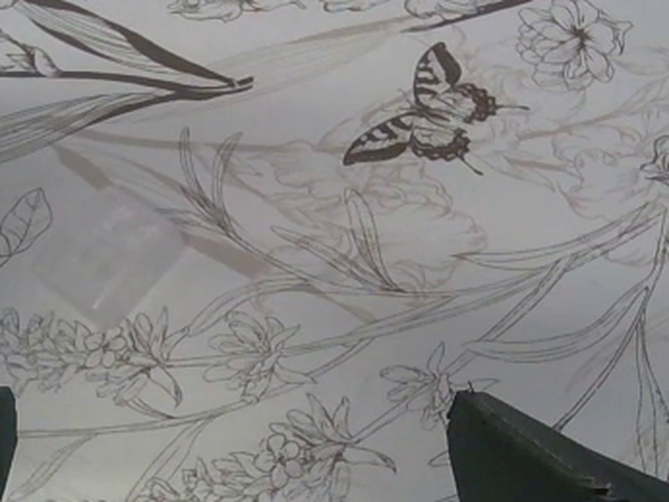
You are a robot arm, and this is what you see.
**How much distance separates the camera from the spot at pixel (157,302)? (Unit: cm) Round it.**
35 centimetres

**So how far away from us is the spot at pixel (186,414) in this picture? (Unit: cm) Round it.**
32 centimetres

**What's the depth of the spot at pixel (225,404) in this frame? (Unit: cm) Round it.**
32 centimetres

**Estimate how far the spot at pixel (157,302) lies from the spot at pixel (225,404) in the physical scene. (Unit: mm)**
64 millimetres

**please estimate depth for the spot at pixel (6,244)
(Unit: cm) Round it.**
38 centimetres

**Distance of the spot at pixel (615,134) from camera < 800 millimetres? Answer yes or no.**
yes

